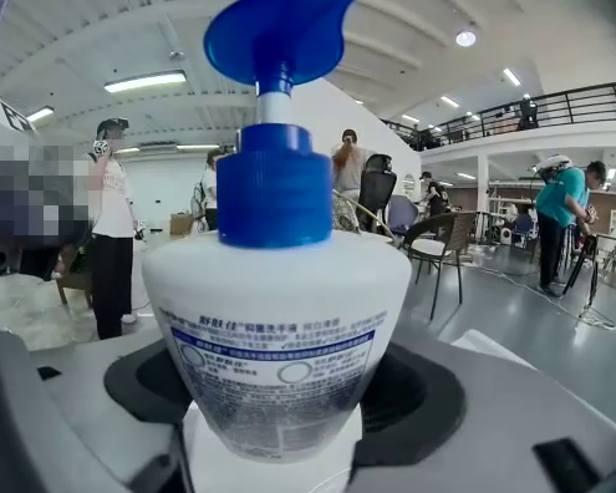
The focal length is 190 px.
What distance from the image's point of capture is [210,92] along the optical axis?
237.9 centimetres

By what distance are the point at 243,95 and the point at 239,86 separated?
0.247 m

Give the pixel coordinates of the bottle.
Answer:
[276, 331]

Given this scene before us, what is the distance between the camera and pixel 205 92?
233.6 cm

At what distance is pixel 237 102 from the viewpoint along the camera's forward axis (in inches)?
103.11

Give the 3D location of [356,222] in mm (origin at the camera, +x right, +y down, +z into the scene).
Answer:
(231, -113, 891)

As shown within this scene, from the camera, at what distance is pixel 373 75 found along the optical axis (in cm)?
529.7

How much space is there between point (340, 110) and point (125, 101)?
4.250 metres

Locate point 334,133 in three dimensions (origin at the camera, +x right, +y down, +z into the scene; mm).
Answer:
(566, -2190, 3370)

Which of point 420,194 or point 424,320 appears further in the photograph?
point 420,194

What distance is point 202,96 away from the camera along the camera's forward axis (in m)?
2.394

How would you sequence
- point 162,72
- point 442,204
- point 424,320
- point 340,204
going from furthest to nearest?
point 442,204
point 162,72
point 424,320
point 340,204

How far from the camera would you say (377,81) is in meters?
5.600

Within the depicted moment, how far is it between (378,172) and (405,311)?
3.837 feet

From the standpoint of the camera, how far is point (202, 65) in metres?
1.658

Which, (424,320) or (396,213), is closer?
(424,320)

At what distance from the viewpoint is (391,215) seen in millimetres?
2098

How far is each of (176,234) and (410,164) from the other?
7046 millimetres
